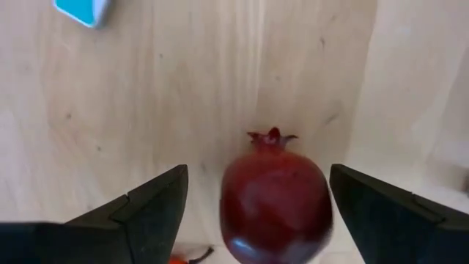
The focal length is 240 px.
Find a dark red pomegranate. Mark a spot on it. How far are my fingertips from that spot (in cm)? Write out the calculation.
Where the fingertips would meet: at (258, 173), depth ≈ 10.9 cm
Dark red pomegranate: at (273, 198), depth ≈ 8.4 cm
Forward = object depth - fingertip depth = 8.4 - 10.9 = -2.5 cm
Right of the fingertips ≈ 0.3 cm
Down from the fingertips ≈ 0.5 cm
Distance = √(forward² + right² + down²) = √((-2.5)² + 0.3² + 0.5²) = 2.6 cm
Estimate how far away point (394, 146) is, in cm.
12.2
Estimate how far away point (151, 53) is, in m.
0.099
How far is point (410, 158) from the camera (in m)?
0.125
